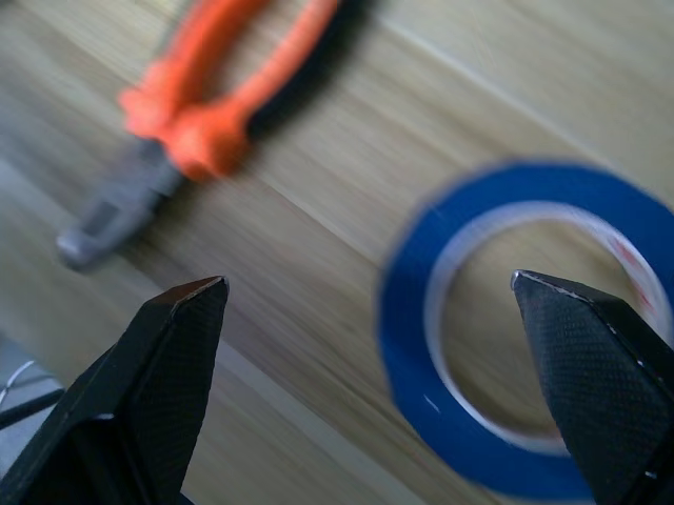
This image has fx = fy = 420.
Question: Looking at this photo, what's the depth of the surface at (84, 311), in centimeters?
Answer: 16 centimeters

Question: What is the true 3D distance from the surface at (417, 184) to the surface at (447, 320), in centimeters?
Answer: 5 centimeters

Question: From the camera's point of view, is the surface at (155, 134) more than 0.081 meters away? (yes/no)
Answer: yes

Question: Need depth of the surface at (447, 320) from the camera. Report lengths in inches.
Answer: 5 inches

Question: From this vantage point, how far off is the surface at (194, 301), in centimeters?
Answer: 8 centimeters

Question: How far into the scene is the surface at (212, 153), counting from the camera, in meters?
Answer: 0.15 meters

